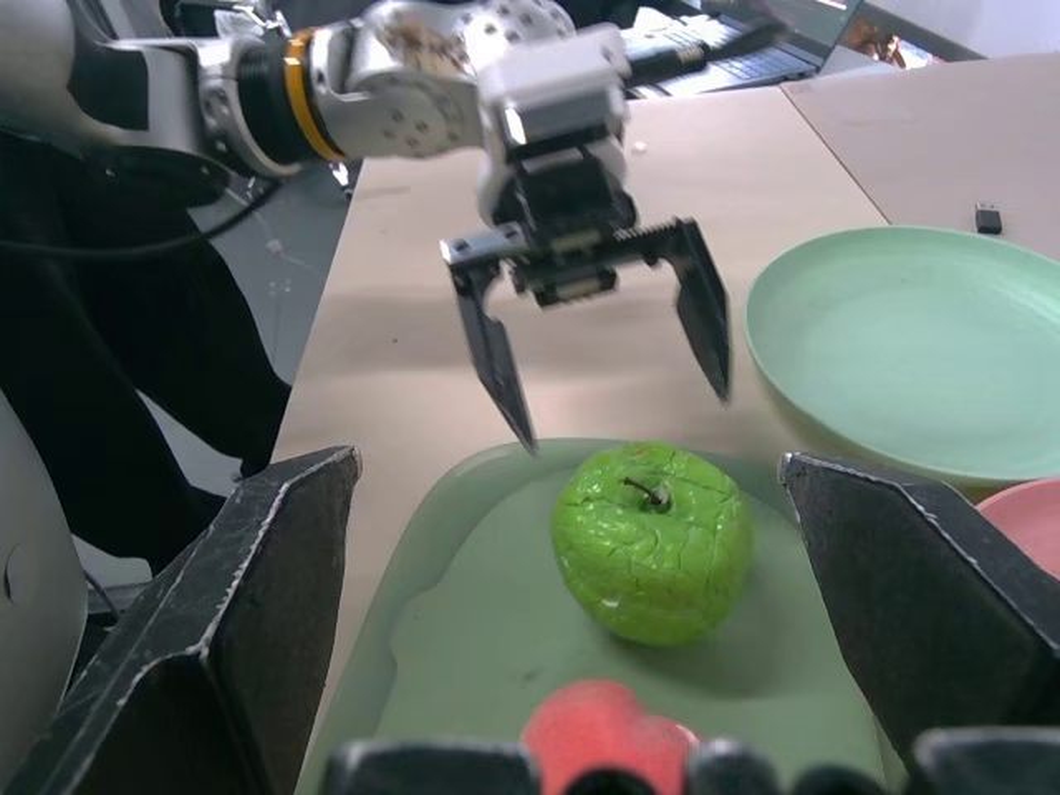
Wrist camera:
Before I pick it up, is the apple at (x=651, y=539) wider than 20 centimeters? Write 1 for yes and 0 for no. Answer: 0
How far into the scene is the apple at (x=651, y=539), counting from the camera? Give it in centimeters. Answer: ~22.2 centimeters
